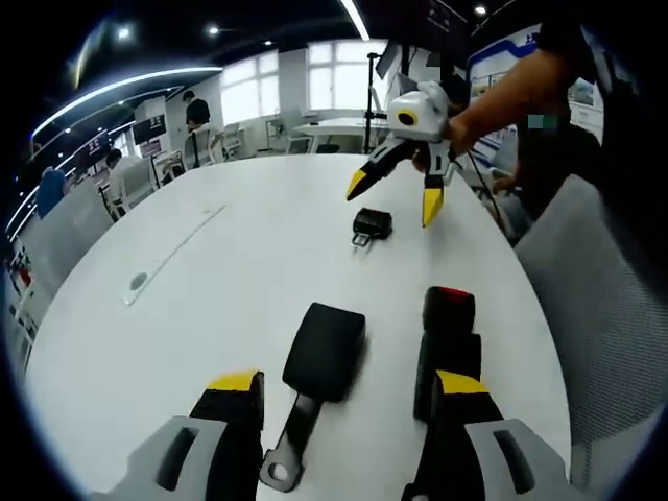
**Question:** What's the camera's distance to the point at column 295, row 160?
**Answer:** 66.4 centimeters

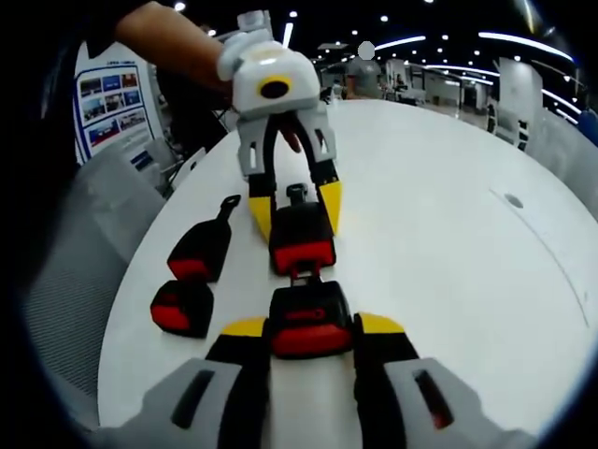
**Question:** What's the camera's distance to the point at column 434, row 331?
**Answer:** 10.2 centimeters

